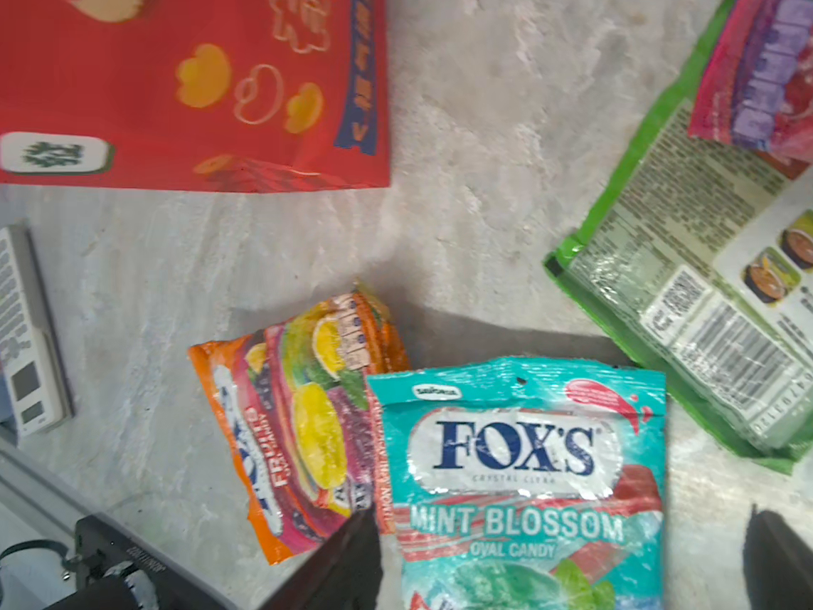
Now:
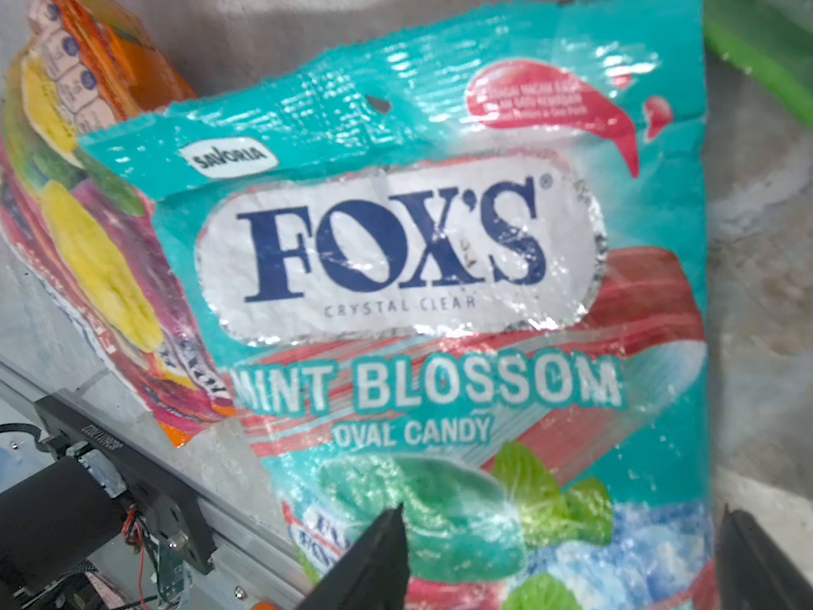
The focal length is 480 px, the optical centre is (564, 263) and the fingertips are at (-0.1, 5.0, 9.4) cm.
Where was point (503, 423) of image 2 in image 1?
[562, 548]
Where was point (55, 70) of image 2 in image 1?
[344, 331]
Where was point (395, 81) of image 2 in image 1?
[532, 374]
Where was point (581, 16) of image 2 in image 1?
[620, 373]
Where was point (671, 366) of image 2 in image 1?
[646, 523]
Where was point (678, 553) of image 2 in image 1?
out of view
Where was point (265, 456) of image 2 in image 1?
[416, 561]
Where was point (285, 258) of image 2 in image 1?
[457, 447]
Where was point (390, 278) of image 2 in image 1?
[510, 463]
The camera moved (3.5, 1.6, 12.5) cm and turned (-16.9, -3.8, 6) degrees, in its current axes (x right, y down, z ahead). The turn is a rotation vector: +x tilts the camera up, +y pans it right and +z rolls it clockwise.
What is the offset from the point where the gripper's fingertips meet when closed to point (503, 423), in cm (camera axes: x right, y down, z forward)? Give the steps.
Same point in image 1: (562, 548)
Lens distortion: small
With the camera's turn undone = (562, 548) rotated by (16.9, 3.8, -6) degrees = (612, 379)
Parallax in x = 612 − 503 = 109 px
Pixels from centre = 612 − 564 = 48 px
Depth = (focal length × move right − pixels from centre × move ahead) ÷ parallax = (480 × 3.5 − 48 × 12.5) ÷ 109 = (1680 − 600) ÷ 109 = 1080 ÷ 109 = 9.9 cm
Right of the camera ≈ -1.2 cm
Down from the camera ≈ 3.1 cm
Offset = (right, down, depth) − fingertips = (-1.2, 3.1, 9.9) − (-0.1, 5.0, 9.4) = (-1.1, -1.9, 0.5) cm
Between the fingers? maybe
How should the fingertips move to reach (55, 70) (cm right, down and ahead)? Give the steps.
Same point in image 1: (344, 331)
Lens distortion: small
With the camera's turn undone = (344, 331) rotated by (16.9, 3.8, -6) degrees = (383, 209)
Parallax in x = 383 − 55 = 328 px
Pixels from centre = 383 − 564 = -181 px
Depth = (focal length × move right − pixels from centre × move ahead) ÷ parallax = (480 × 3.5 − (-181) × 12.5) ÷ 328 = (1680 − (-2262.5)) ÷ 328 = 3942.5 ÷ 328 = 12.0 cm
Right of the camera ≈ -12.7 cm
Down from the camera ≈ -4.6 cm
Offset = (right, down, depth) − fingertips = (-12.7, -4.6, 12.0) − (-0.1, 5.0, 9.4) = (-12.6, -9.6, 2.6) cm
Between the fingers? no
